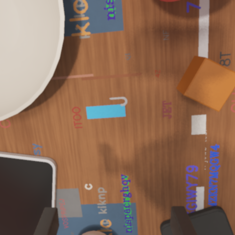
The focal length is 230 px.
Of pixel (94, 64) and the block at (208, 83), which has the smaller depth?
the block at (208, 83)
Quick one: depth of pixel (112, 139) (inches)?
~9.3 inches
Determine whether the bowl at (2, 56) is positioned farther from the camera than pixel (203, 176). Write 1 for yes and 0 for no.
0
